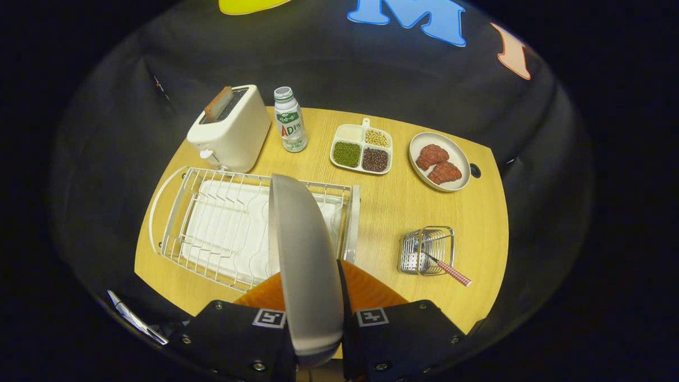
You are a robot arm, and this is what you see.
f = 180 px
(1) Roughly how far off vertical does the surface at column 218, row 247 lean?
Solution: 89 deg.
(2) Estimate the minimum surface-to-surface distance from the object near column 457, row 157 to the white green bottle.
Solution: 25.5 cm.
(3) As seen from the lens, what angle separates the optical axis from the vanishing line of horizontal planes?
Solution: 67 deg.
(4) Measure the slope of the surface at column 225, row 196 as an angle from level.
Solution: 2 deg.
